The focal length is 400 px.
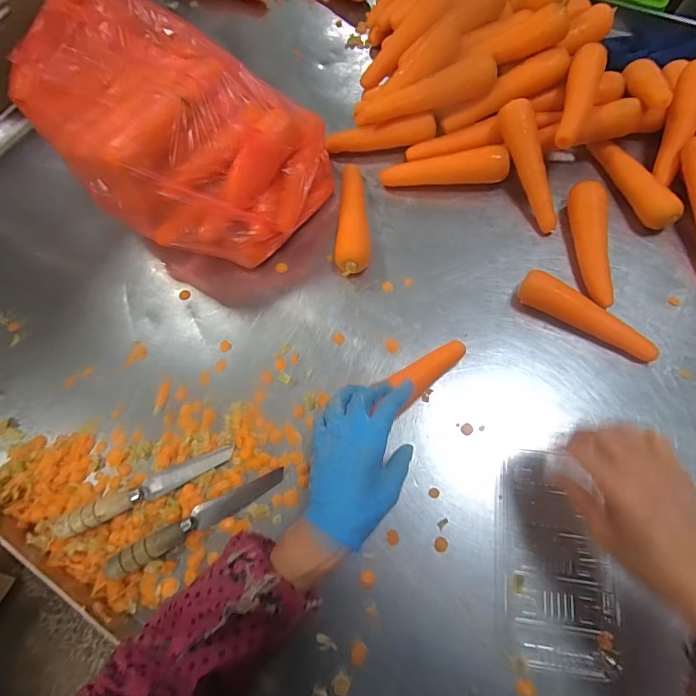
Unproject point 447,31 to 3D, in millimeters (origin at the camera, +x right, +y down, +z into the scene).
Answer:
(146, -463, 547)

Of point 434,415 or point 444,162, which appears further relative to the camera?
point 444,162

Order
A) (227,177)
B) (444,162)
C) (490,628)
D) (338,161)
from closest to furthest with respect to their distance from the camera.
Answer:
(490,628), (227,177), (444,162), (338,161)

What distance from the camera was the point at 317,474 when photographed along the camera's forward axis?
1.245ft

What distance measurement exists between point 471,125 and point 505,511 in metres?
0.54

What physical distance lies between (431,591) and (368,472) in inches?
7.11

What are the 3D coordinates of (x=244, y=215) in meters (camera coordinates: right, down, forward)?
(-0.134, -0.175, 0.519)

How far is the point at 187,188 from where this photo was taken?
0.49 meters

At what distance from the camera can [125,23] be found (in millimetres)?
519

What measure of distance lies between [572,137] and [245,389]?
53.7cm

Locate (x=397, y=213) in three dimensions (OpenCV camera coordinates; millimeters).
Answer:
(78, -209, 599)

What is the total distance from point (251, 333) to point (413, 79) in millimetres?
442

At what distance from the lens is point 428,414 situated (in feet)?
1.60

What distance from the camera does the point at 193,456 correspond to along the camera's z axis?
0.51m

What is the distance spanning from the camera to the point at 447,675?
41.1 centimetres

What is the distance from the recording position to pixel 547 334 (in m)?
0.51

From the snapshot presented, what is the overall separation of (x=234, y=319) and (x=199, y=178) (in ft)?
0.61

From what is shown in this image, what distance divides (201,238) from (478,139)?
428 mm

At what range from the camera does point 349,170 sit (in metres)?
0.61

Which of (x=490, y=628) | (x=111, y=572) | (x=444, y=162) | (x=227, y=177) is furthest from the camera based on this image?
(x=444, y=162)

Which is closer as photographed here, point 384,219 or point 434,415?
point 434,415

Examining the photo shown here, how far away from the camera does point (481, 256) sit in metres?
0.56
